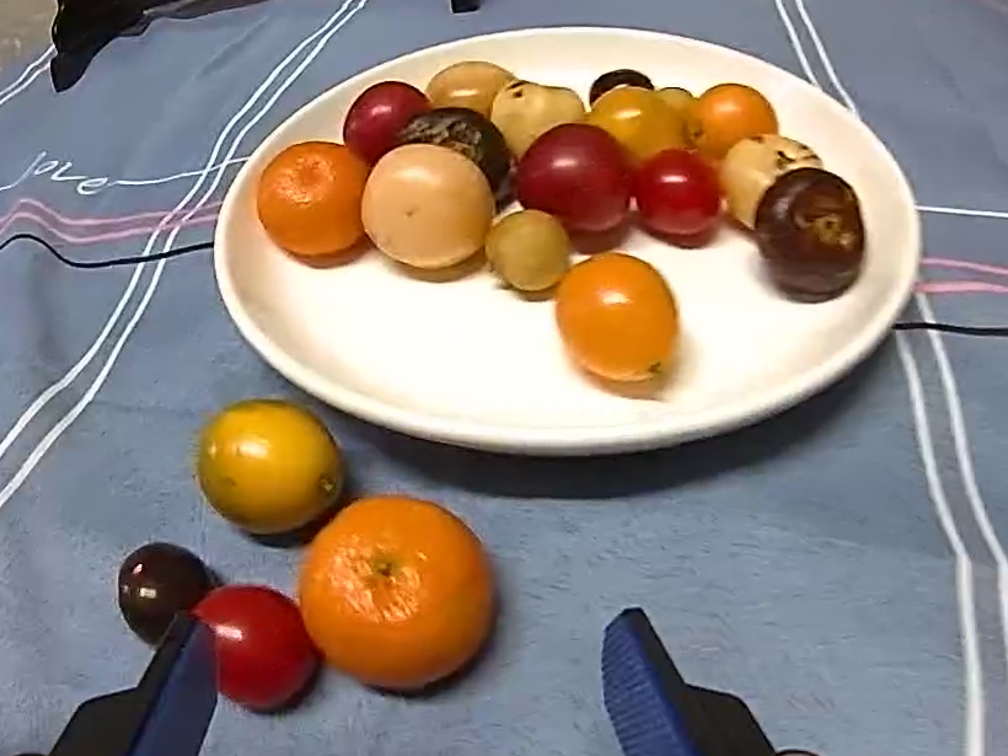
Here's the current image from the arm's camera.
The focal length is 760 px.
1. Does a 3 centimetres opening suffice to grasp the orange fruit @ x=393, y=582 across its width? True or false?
False
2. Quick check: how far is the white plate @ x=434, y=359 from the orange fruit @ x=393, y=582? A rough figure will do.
~10 centimetres
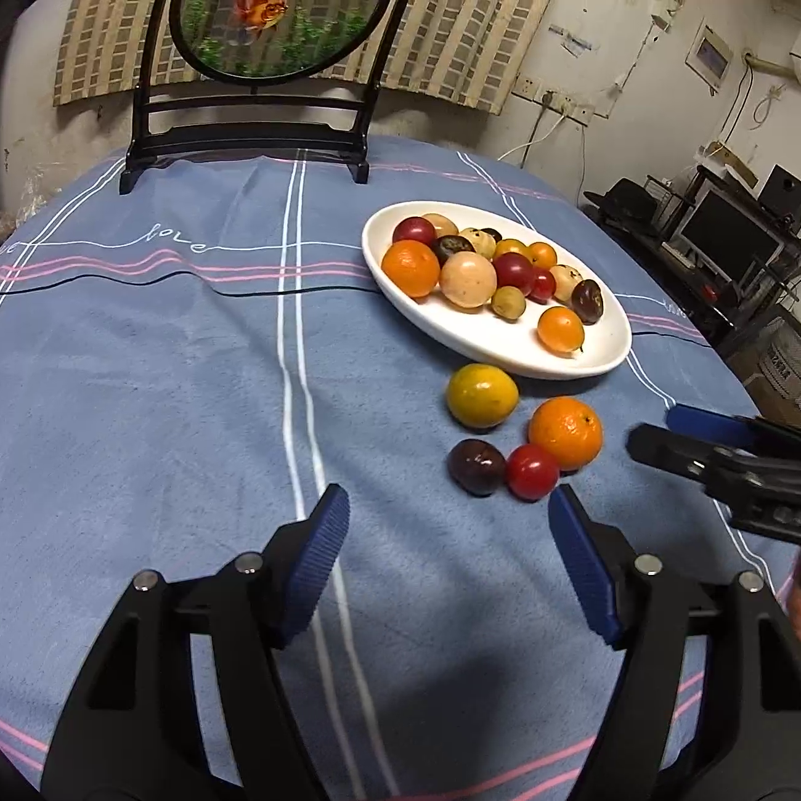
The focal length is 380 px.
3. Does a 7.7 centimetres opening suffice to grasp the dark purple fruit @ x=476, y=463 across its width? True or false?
True
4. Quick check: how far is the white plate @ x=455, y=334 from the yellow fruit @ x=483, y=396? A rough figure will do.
~4 centimetres
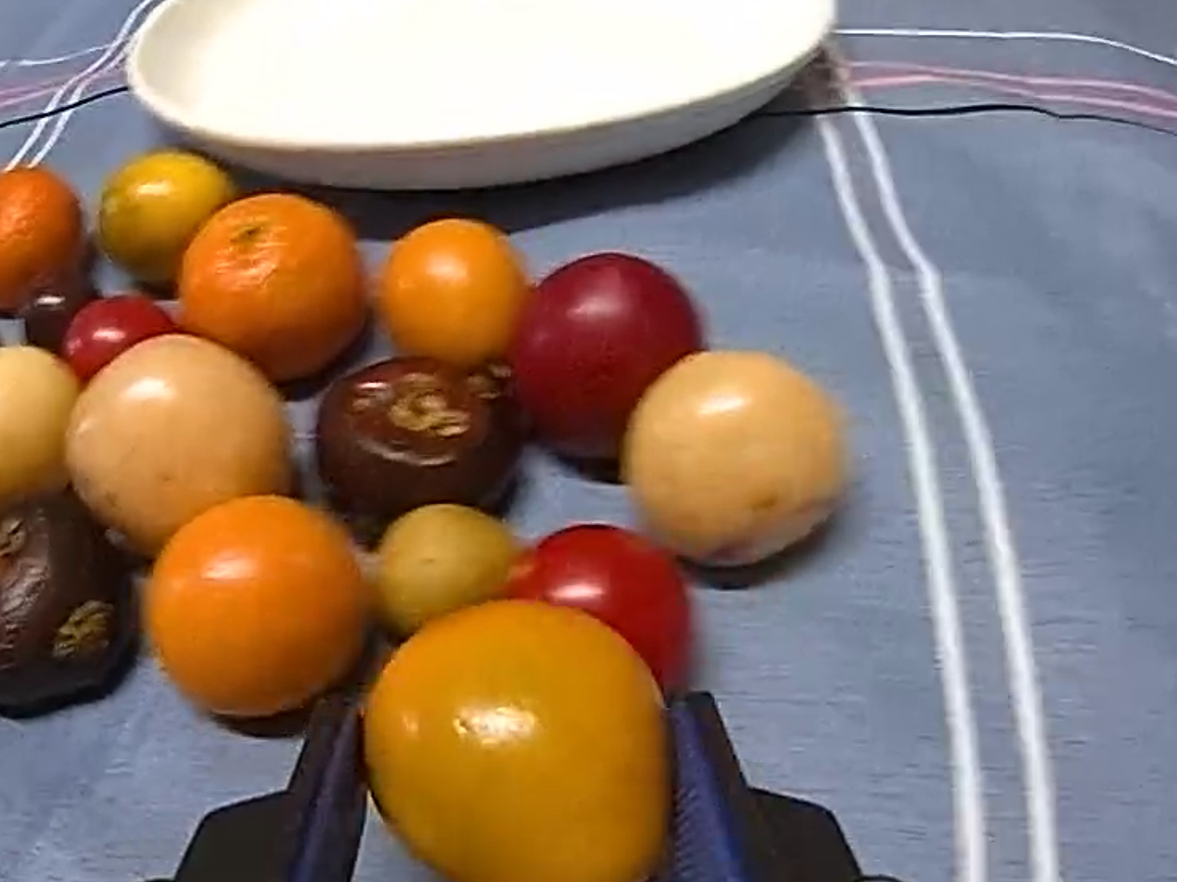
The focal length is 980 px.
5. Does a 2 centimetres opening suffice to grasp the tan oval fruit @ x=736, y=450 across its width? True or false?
False
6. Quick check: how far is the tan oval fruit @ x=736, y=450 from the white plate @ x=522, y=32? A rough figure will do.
~26 centimetres
